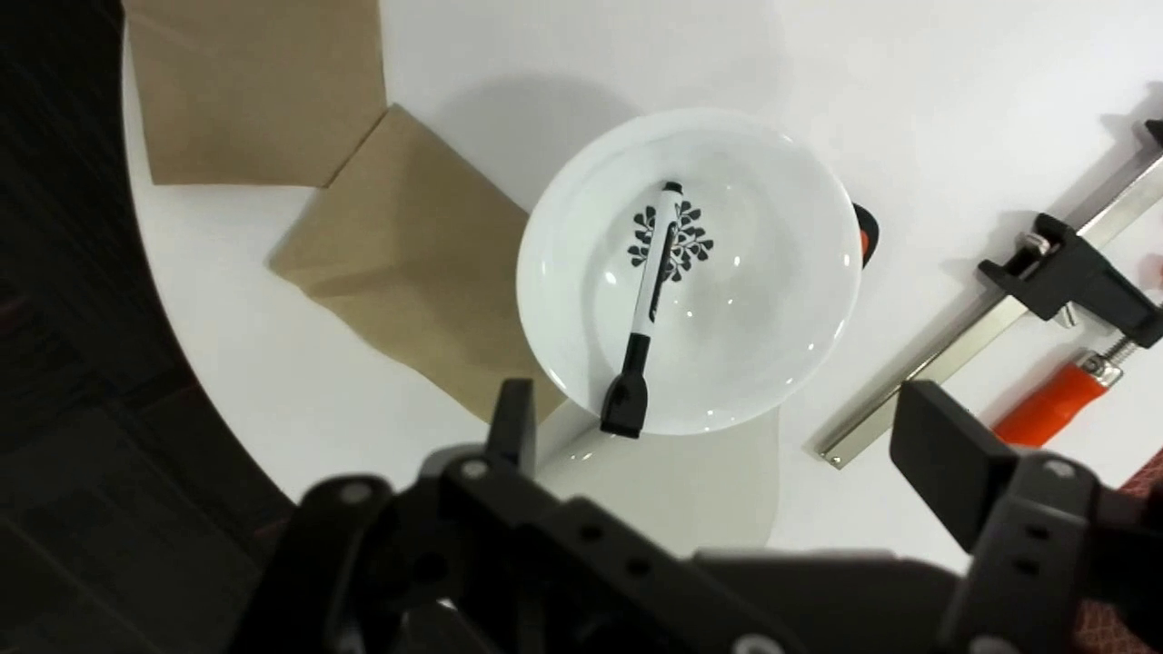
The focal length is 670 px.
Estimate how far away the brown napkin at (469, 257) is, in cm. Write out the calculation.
Physical size ≈ 10.4 cm
Opposite edges: (393, 358), (512, 201)
Apparent size = √((512 − 393)² + (358 − 201)²) = 197 px
Depth = focal length × physical size / apparent size = 670 × 10.4 / 197 = 35.4 cm
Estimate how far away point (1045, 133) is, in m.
0.330
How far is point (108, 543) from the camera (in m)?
1.256
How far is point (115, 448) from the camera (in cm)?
116.9
